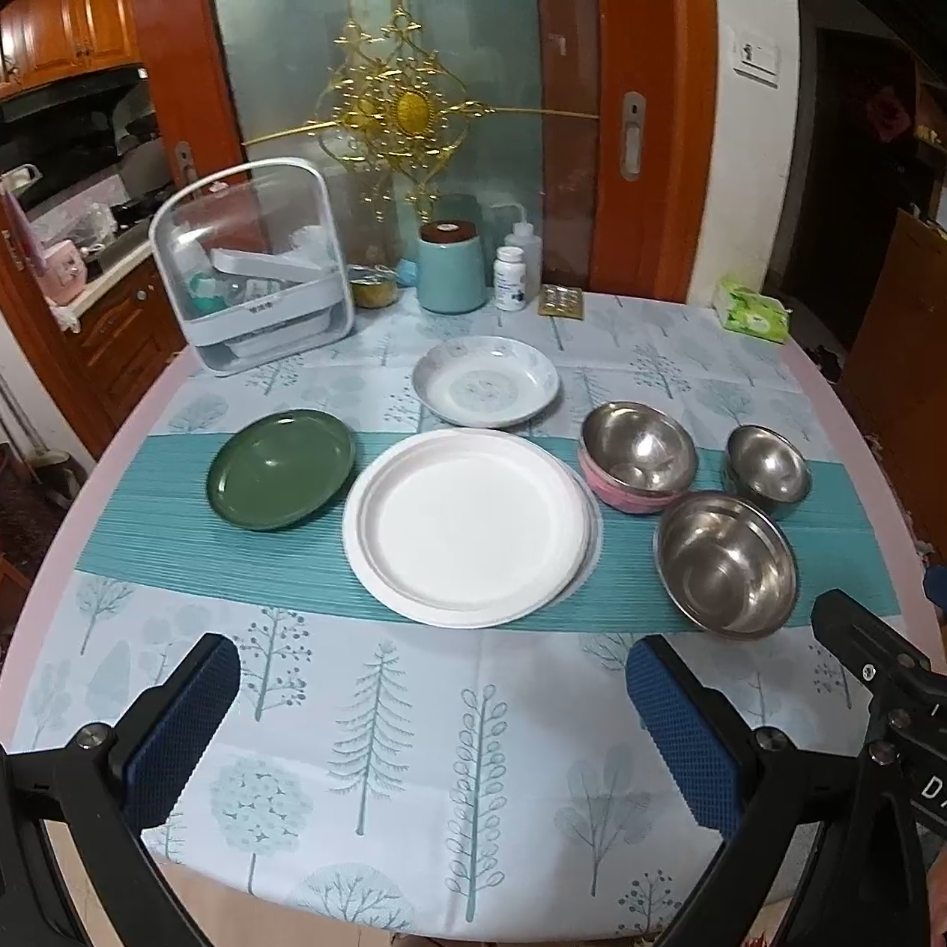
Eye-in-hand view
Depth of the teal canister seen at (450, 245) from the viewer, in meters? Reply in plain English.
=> Looking through the camera, the teal canister seen at (450, 245) is about 0.598 meters away.
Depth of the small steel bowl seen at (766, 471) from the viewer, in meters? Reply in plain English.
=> Looking through the camera, the small steel bowl seen at (766, 471) is about 0.405 meters away.
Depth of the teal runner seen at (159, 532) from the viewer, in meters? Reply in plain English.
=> Looking through the camera, the teal runner seen at (159, 532) is about 0.470 meters away.
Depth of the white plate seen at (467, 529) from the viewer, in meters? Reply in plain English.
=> Looking through the camera, the white plate seen at (467, 529) is about 0.440 meters away.
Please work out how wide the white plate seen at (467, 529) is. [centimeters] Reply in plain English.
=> From the image, the width of the white plate seen at (467, 529) is estimated at 23.3 centimeters.
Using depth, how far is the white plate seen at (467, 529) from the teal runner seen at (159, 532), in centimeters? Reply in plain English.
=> Between the white plate seen at (467, 529) and the teal runner seen at (159, 532), the distance is 35.1 centimeters.
